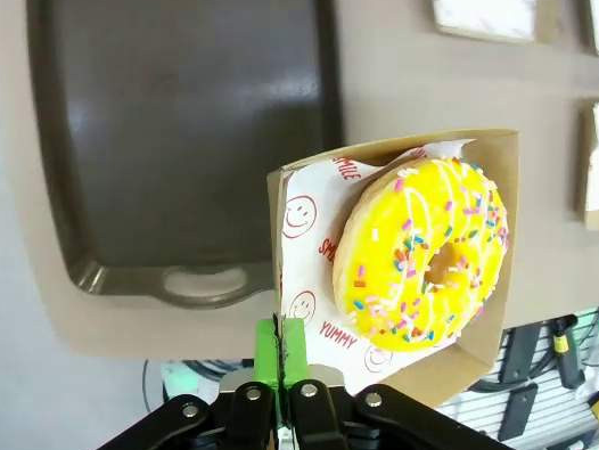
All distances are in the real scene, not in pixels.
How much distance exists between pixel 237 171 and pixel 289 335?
0.265 metres

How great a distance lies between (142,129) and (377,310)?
0.294 metres

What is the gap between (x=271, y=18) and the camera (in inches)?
13.04

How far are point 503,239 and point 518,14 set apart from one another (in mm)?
296

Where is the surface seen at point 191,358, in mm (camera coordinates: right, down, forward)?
(-123, 154, 447)

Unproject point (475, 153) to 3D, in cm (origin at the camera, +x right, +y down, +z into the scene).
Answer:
(8.6, -3.5, 18.8)

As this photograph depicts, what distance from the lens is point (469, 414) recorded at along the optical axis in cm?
70.8

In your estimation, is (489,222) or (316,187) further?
(489,222)

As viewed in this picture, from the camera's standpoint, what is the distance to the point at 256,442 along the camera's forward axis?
84mm

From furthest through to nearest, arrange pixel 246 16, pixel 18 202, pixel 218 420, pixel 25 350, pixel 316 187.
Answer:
1. pixel 25 350
2. pixel 18 202
3. pixel 246 16
4. pixel 316 187
5. pixel 218 420

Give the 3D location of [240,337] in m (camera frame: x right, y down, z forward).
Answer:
(-0.064, 0.124, 0.440)

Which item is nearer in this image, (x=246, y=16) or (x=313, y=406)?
(x=313, y=406)

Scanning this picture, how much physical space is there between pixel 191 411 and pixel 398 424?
0.164ft

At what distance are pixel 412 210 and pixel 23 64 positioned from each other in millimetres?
401

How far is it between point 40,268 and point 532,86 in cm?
57.1

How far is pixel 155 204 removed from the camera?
1.255 feet

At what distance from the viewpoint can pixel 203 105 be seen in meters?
0.353

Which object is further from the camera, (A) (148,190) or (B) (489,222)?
(A) (148,190)

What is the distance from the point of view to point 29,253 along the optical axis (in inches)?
15.63

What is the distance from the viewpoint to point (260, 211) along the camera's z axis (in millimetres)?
390

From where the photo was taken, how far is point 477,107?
0.369 metres

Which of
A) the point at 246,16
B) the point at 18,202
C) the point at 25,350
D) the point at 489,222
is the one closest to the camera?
the point at 489,222

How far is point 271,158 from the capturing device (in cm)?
37.3
